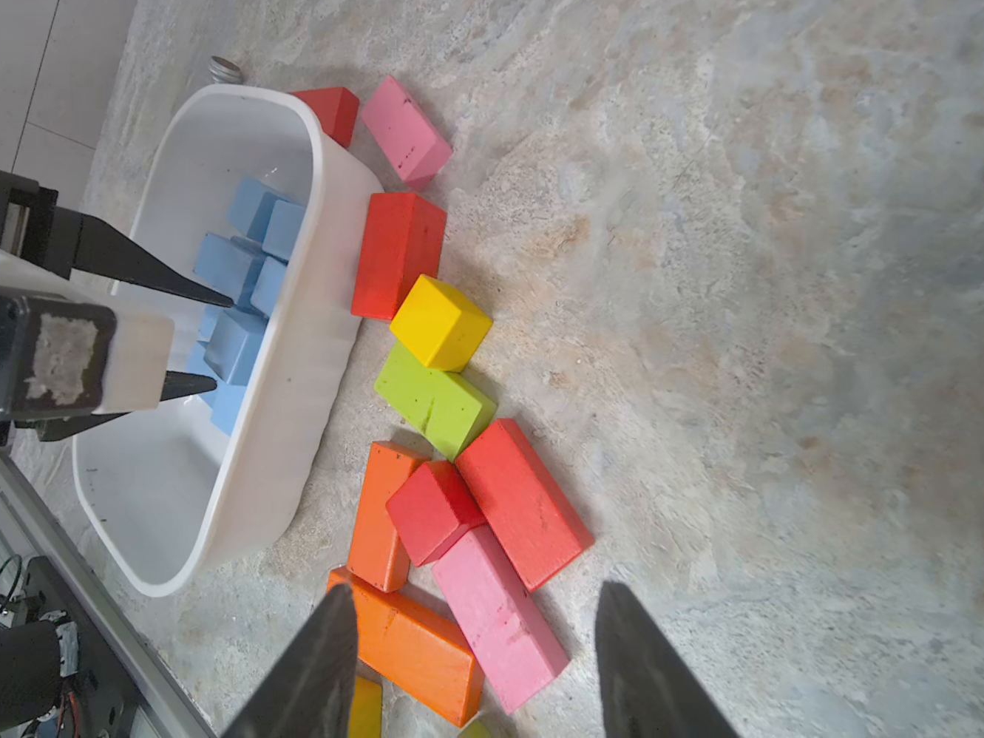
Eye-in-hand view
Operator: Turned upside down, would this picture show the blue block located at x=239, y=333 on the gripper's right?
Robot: Yes.
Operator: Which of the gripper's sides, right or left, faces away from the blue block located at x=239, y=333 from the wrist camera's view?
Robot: Right.
